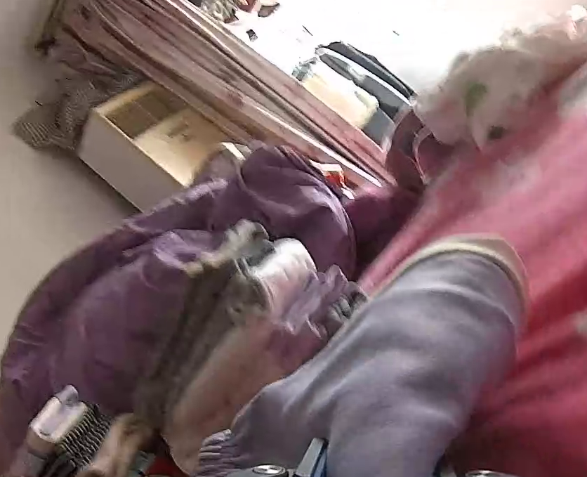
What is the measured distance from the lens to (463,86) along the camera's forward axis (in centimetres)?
61.7

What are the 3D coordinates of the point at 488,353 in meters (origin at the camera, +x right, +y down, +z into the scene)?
(0.055, 0.032, 0.139)

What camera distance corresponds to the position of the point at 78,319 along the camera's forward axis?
0.888 meters

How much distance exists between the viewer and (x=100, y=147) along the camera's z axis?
216.4 centimetres

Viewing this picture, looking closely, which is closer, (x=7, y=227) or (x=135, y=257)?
(x=135, y=257)

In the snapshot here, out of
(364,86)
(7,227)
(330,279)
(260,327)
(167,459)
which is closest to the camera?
(260,327)

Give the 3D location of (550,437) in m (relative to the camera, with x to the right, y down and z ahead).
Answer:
(0.092, 0.070, 0.161)

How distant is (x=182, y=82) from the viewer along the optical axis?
2323 millimetres

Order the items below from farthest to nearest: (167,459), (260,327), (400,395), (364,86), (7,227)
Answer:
(364,86), (7,227), (167,459), (260,327), (400,395)

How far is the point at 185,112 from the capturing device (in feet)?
7.767

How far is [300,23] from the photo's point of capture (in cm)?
325.0

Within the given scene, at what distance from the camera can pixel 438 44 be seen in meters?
3.021

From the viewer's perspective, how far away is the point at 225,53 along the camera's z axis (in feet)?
7.286

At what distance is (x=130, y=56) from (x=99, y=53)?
22.7cm

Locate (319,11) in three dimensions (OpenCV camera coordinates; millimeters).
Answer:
(118, -1488, 3187)

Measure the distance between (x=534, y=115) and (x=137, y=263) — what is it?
64.4 centimetres

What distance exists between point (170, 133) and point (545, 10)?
2.255 meters

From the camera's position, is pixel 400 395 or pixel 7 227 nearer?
pixel 400 395

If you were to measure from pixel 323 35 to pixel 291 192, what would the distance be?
8.887 ft

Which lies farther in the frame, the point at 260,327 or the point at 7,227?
the point at 7,227

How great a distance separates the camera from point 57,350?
89.1 cm

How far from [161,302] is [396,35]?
9.263 feet

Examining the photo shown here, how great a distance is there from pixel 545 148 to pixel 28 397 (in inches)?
36.26
